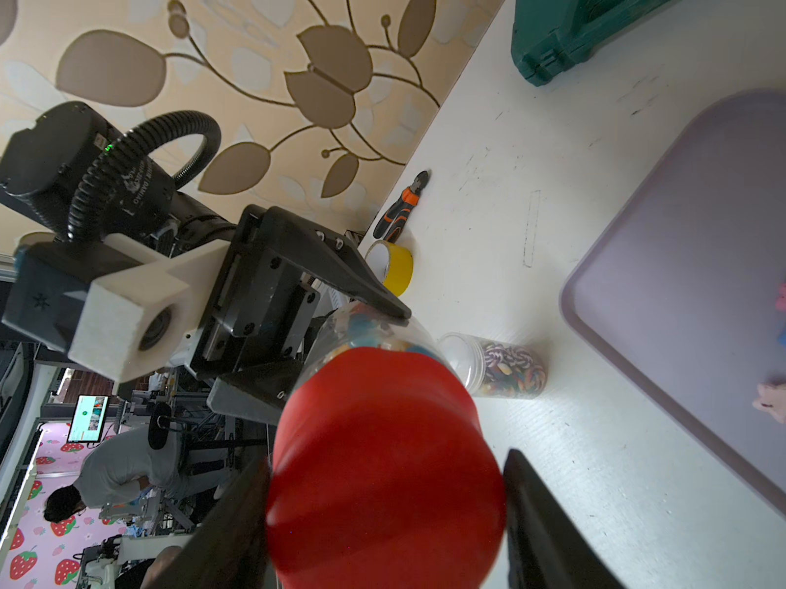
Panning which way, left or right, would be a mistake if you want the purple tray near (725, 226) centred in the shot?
left
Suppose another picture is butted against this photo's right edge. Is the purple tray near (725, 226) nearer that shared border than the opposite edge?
yes
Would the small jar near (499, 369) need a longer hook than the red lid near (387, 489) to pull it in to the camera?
yes
